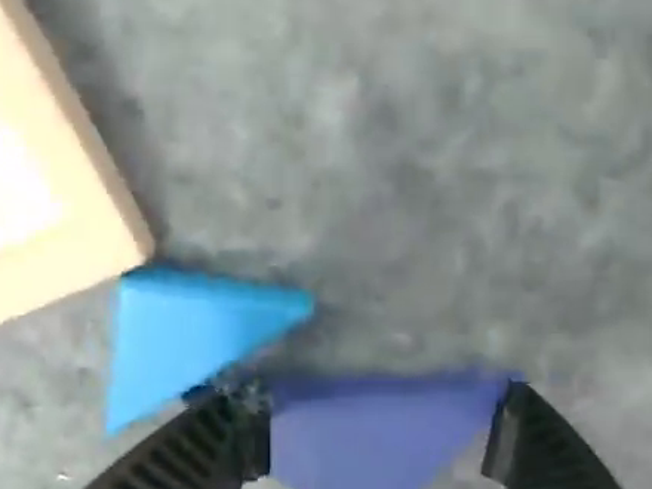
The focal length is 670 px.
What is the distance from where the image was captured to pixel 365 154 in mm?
114

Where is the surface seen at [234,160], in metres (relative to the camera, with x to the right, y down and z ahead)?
(-0.016, -0.014, 0.115)

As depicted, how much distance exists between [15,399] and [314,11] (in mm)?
95

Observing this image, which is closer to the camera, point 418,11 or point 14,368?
point 418,11

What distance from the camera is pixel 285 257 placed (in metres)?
0.121

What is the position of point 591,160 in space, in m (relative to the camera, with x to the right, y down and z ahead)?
(0.044, -0.014, 0.114)

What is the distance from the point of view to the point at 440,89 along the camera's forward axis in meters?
0.110

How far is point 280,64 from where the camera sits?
11.0cm

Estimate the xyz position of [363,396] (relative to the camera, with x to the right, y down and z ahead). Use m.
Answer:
(0.007, 0.027, 0.119)

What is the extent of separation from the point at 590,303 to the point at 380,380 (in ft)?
0.133

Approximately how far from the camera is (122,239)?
11.0cm

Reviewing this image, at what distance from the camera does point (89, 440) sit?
0.447 feet

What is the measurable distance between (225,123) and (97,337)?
49mm

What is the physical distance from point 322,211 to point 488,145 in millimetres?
30

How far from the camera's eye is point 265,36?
0.355 feet

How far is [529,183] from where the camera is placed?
0.379ft

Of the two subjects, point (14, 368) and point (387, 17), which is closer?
point (387, 17)

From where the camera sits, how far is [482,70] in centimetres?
10.9

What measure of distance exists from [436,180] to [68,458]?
94 mm

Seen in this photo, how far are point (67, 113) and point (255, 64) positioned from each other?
30 mm
